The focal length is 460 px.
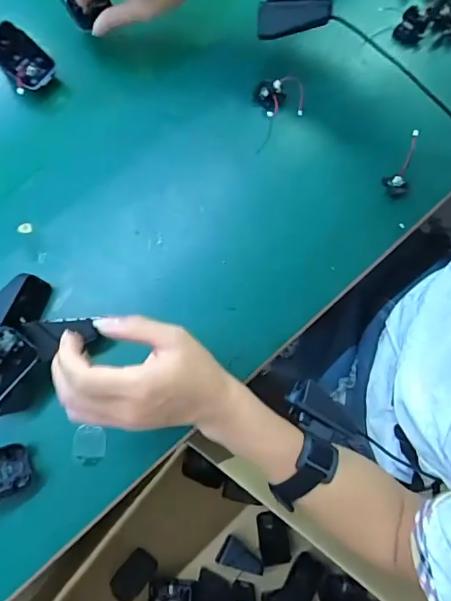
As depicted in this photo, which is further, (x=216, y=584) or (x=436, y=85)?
(x=216, y=584)

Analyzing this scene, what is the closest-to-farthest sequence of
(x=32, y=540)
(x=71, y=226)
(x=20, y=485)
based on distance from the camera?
(x=20, y=485), (x=71, y=226), (x=32, y=540)

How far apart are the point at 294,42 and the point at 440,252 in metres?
0.32

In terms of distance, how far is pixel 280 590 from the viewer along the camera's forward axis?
66.7cm

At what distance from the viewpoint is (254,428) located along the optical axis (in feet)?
1.21

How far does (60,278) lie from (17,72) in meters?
0.24

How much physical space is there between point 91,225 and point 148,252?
0.06m

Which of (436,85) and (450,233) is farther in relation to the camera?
(450,233)

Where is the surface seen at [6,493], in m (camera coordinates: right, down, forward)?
(-0.190, 0.167, 0.397)

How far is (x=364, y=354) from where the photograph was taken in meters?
0.56

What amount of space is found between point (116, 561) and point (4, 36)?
27.48 inches

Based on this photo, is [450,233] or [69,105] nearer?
[69,105]

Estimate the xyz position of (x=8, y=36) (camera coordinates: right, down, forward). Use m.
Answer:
(-0.228, -0.277, 0.480)

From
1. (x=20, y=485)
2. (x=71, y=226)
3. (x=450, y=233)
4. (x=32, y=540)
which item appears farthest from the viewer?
(x=450, y=233)

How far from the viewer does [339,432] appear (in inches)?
16.46

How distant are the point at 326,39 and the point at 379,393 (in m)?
0.40

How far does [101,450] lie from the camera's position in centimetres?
42.5

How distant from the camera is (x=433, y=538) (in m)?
0.34

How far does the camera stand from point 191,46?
0.51m

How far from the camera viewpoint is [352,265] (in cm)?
49.6

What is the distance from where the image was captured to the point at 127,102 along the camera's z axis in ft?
1.67

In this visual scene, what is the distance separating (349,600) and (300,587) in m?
0.07

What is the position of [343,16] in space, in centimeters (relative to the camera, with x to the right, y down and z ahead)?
(12.6, -30.2, 48.7)
